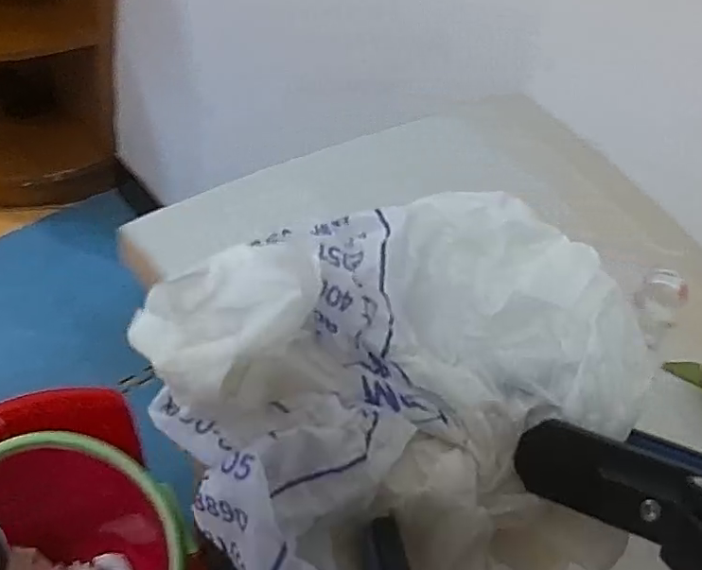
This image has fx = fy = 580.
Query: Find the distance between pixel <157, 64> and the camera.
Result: 1.002 metres
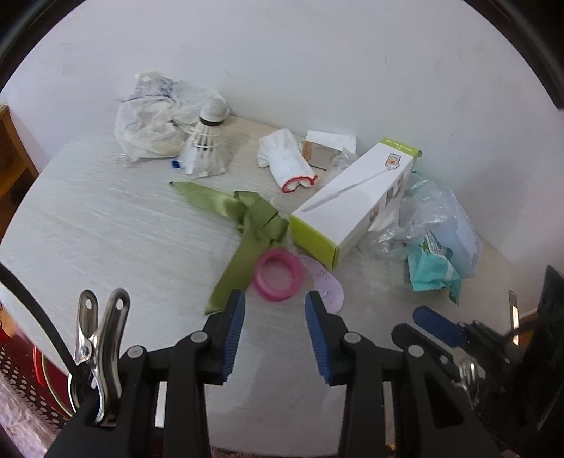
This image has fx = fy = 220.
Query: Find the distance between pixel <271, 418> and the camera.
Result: 0.135 metres
